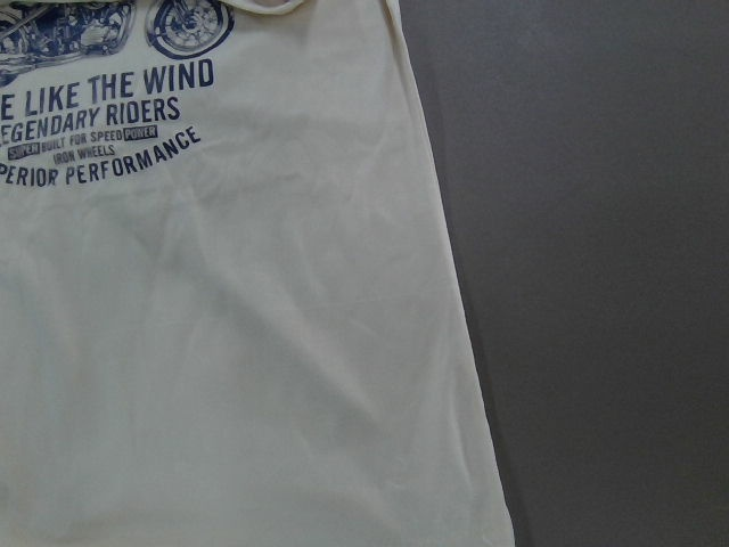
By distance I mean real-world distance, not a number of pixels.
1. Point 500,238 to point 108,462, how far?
22.9 centimeters.
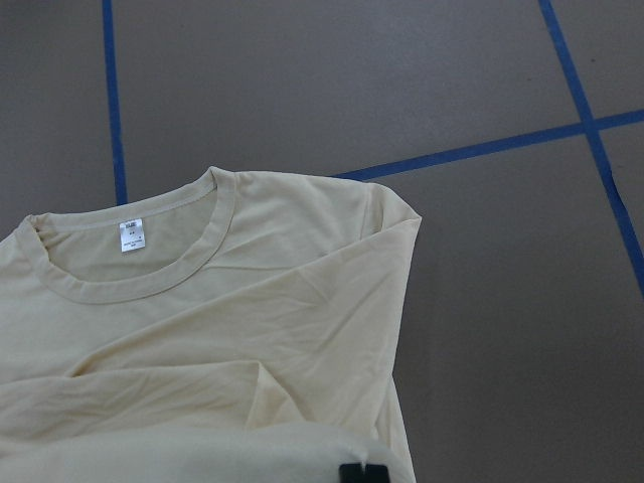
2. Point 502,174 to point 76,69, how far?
40.1 centimeters.
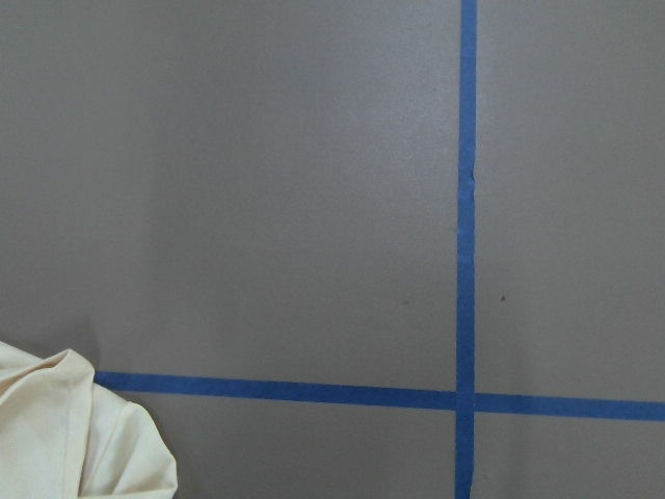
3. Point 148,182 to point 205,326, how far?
9.5 centimeters.
